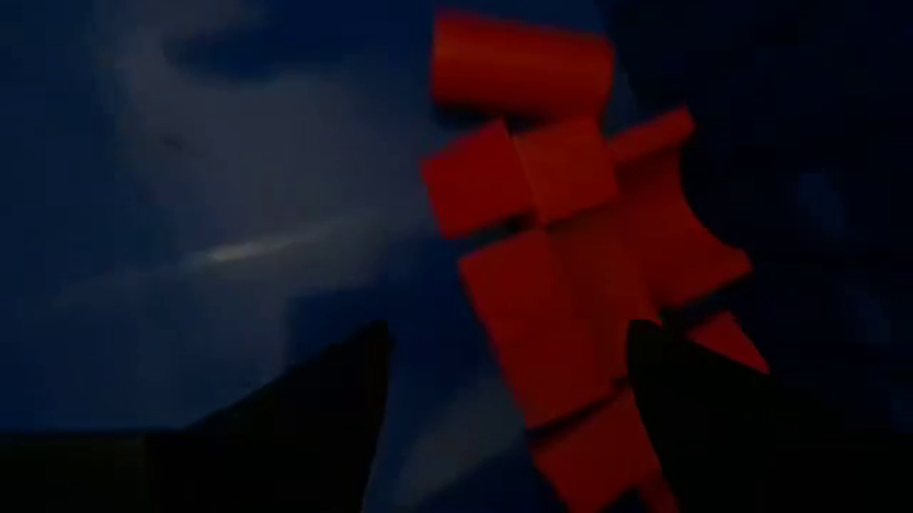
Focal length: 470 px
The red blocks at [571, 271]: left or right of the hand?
right
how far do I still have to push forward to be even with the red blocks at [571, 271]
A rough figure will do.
0.05 meters
